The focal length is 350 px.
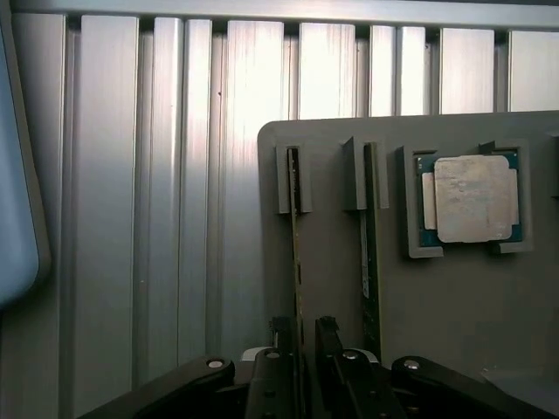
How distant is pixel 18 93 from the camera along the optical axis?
6.56 inches

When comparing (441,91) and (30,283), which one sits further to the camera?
(441,91)

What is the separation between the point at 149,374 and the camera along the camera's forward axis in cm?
18.6

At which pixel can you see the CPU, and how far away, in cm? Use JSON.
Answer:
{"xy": [475, 198], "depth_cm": 17.0}

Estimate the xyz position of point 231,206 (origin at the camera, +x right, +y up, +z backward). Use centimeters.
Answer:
(-2.5, 0.4, -18.8)

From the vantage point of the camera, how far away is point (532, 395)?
0.167 meters

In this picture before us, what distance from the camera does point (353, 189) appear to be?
0.549 feet

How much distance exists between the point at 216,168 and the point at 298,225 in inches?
2.15

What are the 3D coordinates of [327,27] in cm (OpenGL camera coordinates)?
(2.7, 10.5, -19.1)

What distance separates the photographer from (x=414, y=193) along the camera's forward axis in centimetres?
17.3

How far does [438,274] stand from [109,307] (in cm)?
17.9

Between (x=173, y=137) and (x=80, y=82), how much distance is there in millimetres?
60

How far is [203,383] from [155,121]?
0.479 feet

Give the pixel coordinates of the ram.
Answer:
[297,236]

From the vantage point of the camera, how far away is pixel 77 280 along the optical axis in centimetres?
18.5

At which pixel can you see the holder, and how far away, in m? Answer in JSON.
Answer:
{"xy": [327, 263], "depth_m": 0.182}

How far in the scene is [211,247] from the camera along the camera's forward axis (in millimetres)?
188

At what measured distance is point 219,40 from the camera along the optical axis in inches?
7.59
